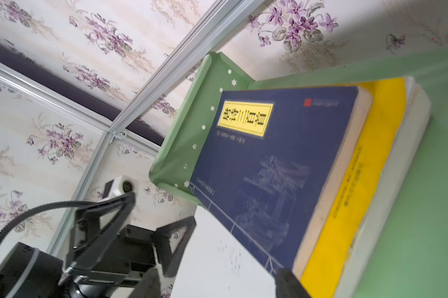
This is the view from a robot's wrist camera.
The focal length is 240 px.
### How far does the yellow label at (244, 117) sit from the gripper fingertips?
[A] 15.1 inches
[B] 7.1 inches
B

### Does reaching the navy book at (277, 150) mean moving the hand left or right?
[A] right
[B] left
A

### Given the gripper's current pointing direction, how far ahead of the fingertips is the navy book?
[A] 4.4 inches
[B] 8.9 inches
A

